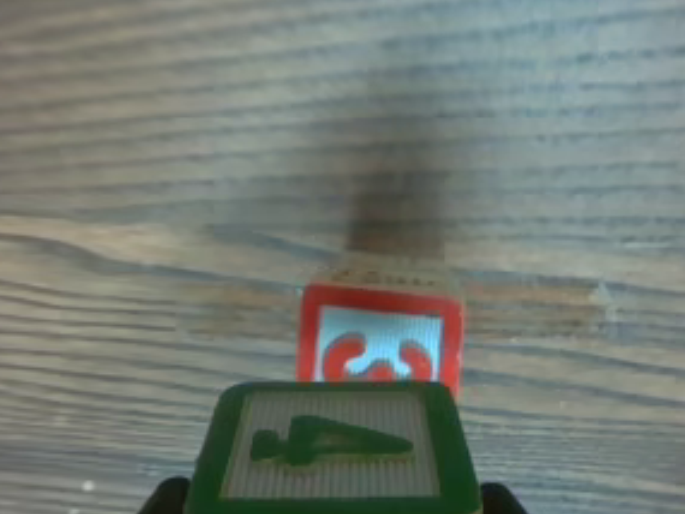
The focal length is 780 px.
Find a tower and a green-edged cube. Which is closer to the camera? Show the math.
Tower: at (378, 344), depth ≈ 14.2 cm
Green-edged cube: at (330, 455), depth ≈ 8.5 cm
Compare the depths: 8.5 < 14.2
Answer: green-edged cube
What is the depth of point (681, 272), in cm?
22.5
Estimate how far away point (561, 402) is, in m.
0.23
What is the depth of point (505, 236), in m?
0.23
